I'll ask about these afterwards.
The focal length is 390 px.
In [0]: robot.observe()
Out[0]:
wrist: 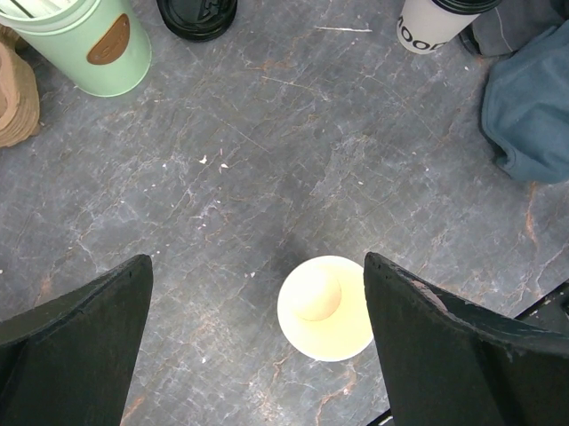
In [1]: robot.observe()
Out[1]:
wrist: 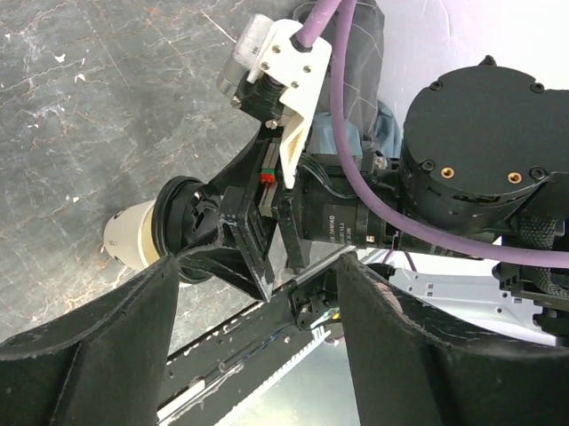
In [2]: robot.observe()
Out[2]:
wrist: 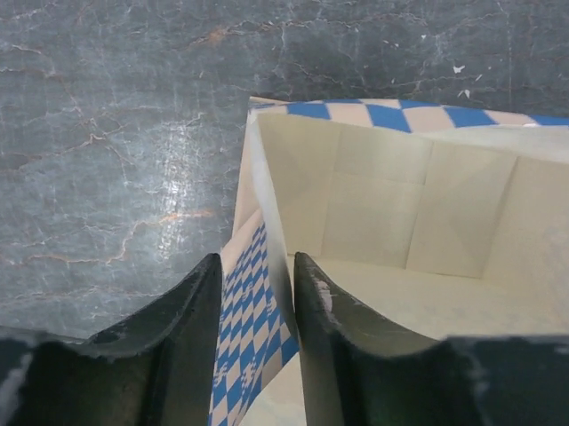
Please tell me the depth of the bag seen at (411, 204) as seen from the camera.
About 0.398 metres from the camera.
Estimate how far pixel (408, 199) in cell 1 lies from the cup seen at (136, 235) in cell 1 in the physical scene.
Roughly 0.234 metres in a straight line.
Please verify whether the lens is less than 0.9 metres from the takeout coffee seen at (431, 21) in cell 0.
Yes
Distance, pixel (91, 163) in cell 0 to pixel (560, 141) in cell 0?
Straight line: 0.523 metres.
